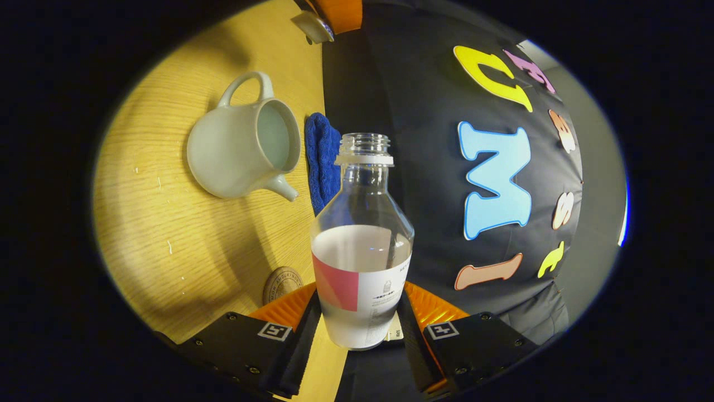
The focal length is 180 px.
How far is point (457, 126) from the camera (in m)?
0.358
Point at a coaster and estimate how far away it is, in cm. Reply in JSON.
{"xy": [283, 282], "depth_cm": 17.4}
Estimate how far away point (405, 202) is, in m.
0.433
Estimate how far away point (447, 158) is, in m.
0.388
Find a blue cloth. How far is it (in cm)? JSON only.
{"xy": [323, 137], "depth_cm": 28.6}
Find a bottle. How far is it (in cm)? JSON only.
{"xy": [360, 230], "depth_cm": 7.9}
